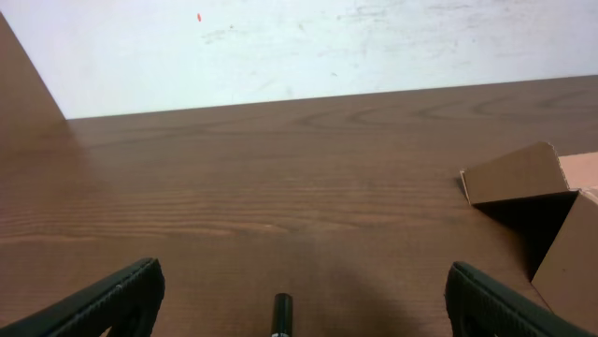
Do I correct left or right to get aligned with the container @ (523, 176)?
Answer: Right
How much does the wrist need to advance for the fingertips to be even with the container, in cm? A rough figure will do. Don't use digits.
Answer: Fourteen centimetres
